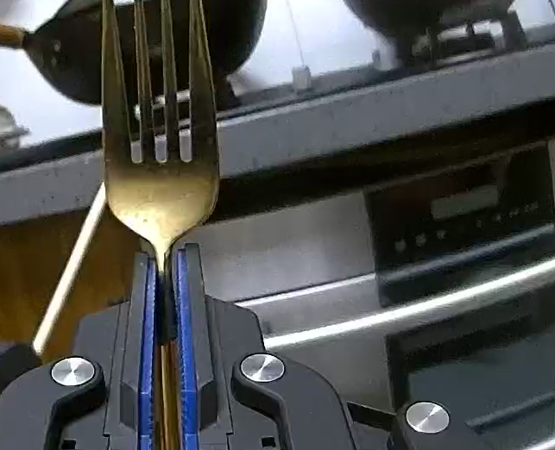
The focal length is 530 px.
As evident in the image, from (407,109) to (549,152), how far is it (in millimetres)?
167

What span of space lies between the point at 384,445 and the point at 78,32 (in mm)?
606

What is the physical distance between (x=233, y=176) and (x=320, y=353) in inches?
7.46

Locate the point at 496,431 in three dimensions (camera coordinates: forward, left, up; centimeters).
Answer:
(52.8, -25.1, -23.4)

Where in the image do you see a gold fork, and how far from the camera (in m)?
(163,193), 0.131 m

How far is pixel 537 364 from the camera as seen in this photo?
51.2 cm

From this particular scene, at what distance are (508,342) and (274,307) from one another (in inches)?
9.77

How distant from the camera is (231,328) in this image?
0.331ft

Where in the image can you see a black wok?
(160, 33)

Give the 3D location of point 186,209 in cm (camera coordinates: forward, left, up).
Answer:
(13.1, 2.2, 0.4)

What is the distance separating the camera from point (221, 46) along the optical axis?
0.658 m

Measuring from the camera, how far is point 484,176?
47.1 cm

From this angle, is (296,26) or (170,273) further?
(296,26)

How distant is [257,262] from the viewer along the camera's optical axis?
1.560 feet

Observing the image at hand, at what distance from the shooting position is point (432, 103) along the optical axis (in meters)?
0.425

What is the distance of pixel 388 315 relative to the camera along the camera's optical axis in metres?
0.450

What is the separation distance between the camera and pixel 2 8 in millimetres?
932

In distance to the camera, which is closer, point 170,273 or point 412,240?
point 170,273

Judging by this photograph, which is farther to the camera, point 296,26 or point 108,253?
point 296,26
